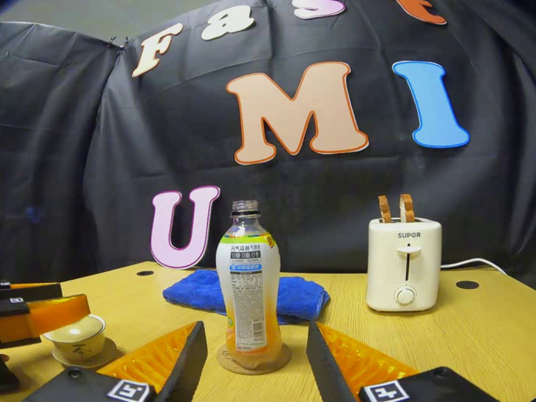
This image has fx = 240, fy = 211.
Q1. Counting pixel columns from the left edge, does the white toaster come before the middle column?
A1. no

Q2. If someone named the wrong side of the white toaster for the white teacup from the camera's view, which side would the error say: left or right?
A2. right

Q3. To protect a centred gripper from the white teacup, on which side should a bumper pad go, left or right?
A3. left

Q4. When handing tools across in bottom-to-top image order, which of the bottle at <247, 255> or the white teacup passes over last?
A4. the bottle

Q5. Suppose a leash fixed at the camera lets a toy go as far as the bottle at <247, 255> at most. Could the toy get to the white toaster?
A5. no

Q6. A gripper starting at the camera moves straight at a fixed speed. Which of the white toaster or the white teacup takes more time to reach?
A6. the white toaster

